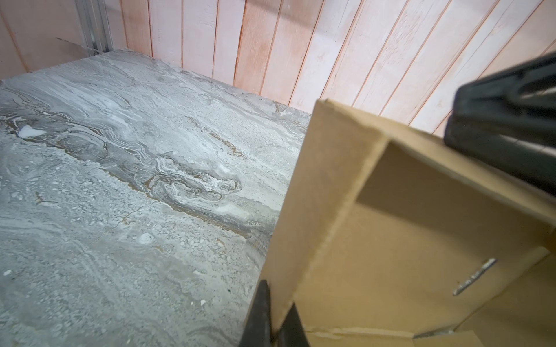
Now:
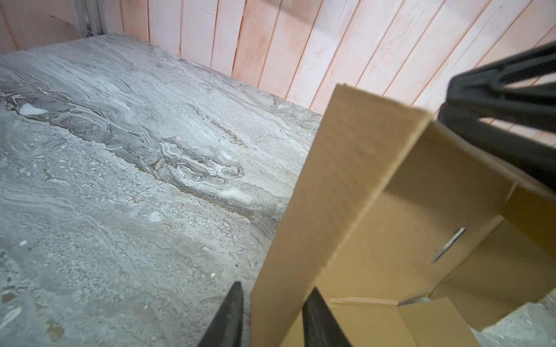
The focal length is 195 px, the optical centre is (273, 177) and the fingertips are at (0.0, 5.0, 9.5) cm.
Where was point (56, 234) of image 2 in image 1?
[42, 262]
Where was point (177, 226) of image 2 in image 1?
[167, 248]
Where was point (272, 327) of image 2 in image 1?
out of view
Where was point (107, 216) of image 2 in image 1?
[95, 240]
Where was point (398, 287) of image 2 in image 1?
[413, 319]
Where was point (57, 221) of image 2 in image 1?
[43, 248]
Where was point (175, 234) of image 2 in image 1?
[164, 258]
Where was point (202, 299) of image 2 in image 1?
[190, 330]
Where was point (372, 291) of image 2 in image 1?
[381, 319]
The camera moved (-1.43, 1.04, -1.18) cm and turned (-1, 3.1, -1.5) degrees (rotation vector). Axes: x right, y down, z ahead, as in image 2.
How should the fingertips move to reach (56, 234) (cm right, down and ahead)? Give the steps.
In image 1: (42, 262)
Lens distortion: small
With the camera's turn undone = (42, 262) rotated by (1, -3.1, 1.5) degrees = (14, 257)
Disparity in x = 14 - 56 = -42 px
Pixels from centre = 14 - 273 = -259 px
Depth = (focal length * move right - pixels from centre * move ahead) / disparity = (195 * (-1.43) - (-259) * (-1.18)) / (-42) = (-278.85 - 305.62) / (-42) = -584.47 / (-42) = 13.9 cm
Right of the camera: about -15.5 cm
Down from the camera: about 3.8 cm
Offset = (right, down, depth) - fingertips = (-15.5, 3.8, 13.9) - (0.0, 5.0, 9.5) = (-15.5, -1.2, 4.4) cm
Would the fingertips close on that exact spot? no
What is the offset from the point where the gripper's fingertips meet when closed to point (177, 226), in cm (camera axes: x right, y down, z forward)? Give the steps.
In image 1: (167, 248)
Lens distortion: small
With the camera's turn undone = (167, 248) rotated by (1, -3.1, 1.5) degrees = (152, 243)
Disparity in x = 152 - 177 = -25 px
Pixels from centre = 152 - 273 = -121 px
Depth = (focal length * move right - pixels from centre * move ahead) / disparity = (195 * (-1.43) - (-121) * (-1.18)) / (-25) = (-278.85 - 142.78) / (-25) = -421.63 / (-25) = 16.9 cm
Right of the camera: about -8.3 cm
Down from the camera: about 4.0 cm
Offset = (right, down, depth) - fingertips = (-8.3, 4.0, 16.9) - (0.0, 5.0, 9.5) = (-8.3, -1.0, 7.4) cm
Would the fingertips close on that exact spot? no
